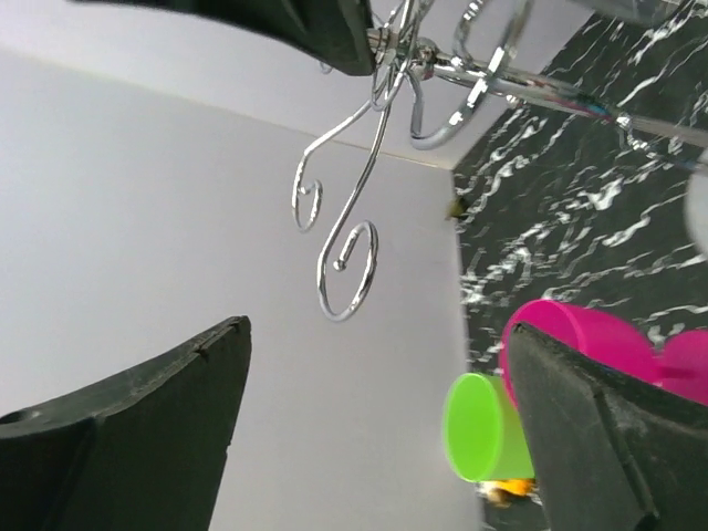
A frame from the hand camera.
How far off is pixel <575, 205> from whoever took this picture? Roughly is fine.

0.54 m

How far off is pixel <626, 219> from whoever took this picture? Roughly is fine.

0.46 m

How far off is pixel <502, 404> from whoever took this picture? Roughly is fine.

0.35 m

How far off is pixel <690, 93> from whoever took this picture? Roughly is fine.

0.42 m

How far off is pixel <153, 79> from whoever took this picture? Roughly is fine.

0.68 m

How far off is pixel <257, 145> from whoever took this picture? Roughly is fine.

0.73 m

